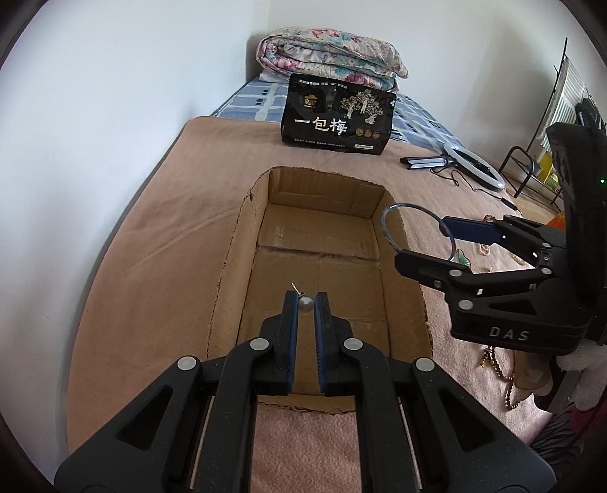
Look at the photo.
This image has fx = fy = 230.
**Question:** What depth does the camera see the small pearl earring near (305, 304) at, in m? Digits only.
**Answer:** 0.143

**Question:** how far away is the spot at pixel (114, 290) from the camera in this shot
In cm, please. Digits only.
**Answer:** 20.4

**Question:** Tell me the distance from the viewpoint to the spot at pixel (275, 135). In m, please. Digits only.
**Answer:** 0.479

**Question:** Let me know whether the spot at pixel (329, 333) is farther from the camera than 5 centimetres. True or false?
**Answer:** True

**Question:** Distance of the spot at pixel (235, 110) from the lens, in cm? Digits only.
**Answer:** 62.2

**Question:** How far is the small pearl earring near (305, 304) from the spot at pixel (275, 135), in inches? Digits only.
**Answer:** 17.2

